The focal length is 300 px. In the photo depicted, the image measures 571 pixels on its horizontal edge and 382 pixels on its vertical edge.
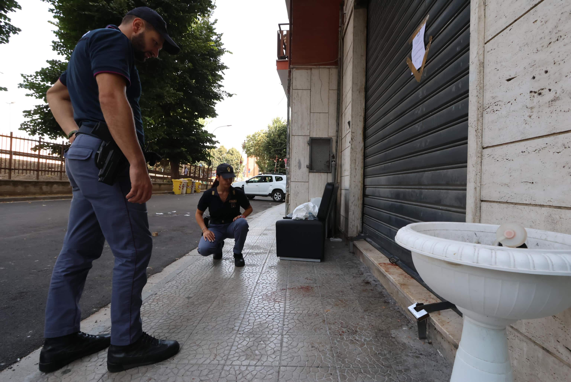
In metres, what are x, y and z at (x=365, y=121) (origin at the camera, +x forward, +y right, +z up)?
(4.85, 1.28, 1.11)

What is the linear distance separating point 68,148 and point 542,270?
2.12 metres

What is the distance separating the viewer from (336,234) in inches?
238

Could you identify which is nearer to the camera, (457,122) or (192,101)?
(457,122)

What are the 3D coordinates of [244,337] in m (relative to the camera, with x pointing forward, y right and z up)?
(2.05, -0.28, -0.99)

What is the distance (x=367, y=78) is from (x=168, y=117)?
16.6 m

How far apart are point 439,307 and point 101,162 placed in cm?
200

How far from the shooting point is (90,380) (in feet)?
5.24

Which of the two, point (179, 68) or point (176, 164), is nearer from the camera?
point (179, 68)

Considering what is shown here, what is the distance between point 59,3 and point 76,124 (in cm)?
1142

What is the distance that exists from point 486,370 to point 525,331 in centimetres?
44

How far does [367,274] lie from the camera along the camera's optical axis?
136 inches

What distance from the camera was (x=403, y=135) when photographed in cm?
320

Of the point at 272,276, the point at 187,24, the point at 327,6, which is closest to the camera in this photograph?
the point at 272,276

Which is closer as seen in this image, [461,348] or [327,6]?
[461,348]

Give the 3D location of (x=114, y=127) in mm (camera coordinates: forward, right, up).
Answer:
(1543, -871, 323)

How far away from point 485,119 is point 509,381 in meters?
1.20

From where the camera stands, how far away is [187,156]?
66.9 ft

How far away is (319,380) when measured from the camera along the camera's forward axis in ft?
5.30

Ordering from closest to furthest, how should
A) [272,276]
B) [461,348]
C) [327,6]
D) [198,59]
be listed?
[461,348] → [272,276] → [327,6] → [198,59]

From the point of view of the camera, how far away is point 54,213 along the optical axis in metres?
7.86

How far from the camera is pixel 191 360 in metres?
1.78

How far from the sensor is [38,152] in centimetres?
1189
